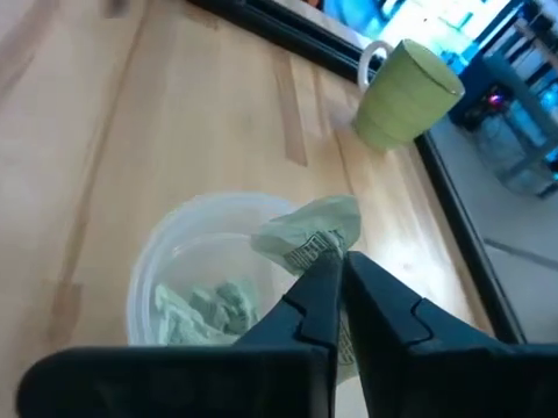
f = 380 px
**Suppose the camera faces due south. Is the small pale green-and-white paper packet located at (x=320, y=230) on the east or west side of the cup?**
east

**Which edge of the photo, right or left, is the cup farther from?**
left

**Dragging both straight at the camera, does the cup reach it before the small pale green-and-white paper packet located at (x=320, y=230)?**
no

